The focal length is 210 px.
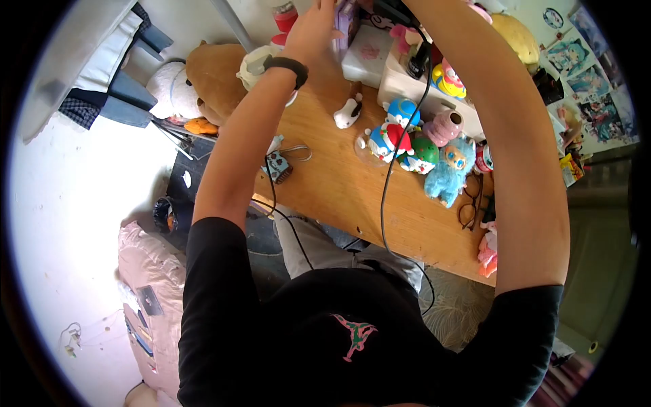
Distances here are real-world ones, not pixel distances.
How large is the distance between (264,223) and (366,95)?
0.944m

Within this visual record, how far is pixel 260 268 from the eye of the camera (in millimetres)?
1206

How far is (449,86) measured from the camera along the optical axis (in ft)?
0.820

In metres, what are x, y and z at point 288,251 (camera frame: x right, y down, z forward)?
(-0.123, 0.177, 0.635)

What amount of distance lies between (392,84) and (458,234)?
36.1cm

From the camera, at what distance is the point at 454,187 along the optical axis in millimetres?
387

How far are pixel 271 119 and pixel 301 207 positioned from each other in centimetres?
23.6

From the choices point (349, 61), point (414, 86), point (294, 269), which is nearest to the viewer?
point (414, 86)

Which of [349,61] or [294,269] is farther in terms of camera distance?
[294,269]

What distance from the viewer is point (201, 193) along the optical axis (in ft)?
0.742

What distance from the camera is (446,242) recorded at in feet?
1.372

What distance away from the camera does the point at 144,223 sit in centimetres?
94.8

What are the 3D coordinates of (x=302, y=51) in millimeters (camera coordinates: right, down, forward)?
(-43, -242, 288)

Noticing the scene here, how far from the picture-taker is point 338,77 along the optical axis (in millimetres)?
442

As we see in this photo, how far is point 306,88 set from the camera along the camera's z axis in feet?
1.511

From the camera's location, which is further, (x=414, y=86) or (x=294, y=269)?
(x=294, y=269)

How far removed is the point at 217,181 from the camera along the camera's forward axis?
22.6 cm

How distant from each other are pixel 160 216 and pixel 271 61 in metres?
1.272

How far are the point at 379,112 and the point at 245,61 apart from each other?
1.027 ft

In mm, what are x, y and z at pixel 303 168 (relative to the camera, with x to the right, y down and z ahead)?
(-55, -60, 458)

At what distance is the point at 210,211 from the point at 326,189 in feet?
0.888

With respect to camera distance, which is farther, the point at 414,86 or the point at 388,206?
the point at 388,206

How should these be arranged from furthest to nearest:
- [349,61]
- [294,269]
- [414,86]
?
[294,269], [349,61], [414,86]
